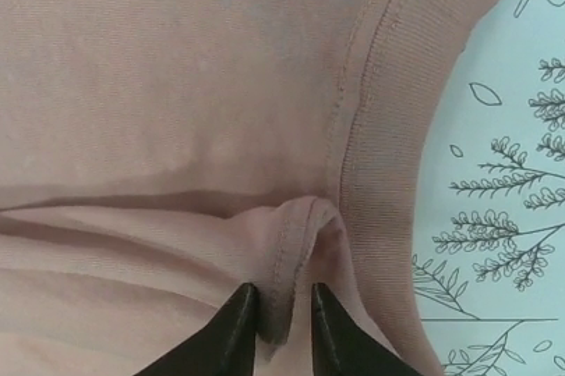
Which side would I find the dusty-pink t-shirt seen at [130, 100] on relative to my fingers, left or right?
A) left
B) right
-> A) left
Ignoring left-right and up-down, how far ahead of the fingers along the approach axis is the dusty-pink t-shirt?
A) 1.9 centimeters
B) 3.3 centimeters
C) 5.9 centimeters
D) 10.3 centimeters
-> C) 5.9 centimeters
